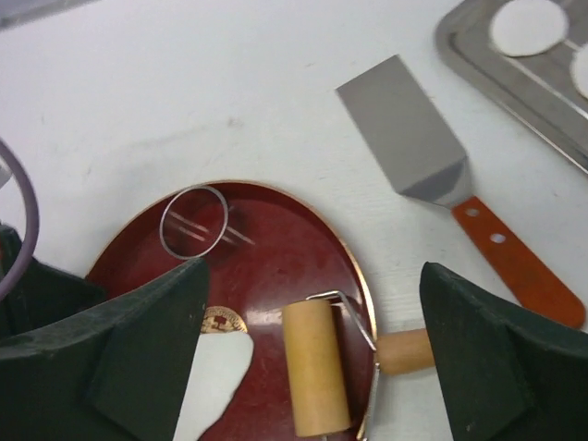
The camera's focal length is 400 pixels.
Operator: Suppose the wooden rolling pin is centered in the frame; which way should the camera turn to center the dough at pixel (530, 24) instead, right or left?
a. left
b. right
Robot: b. right
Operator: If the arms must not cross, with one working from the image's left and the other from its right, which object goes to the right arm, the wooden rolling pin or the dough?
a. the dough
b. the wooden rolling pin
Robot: a. the dough
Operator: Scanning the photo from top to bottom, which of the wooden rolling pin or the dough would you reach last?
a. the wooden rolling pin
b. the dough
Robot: a. the wooden rolling pin
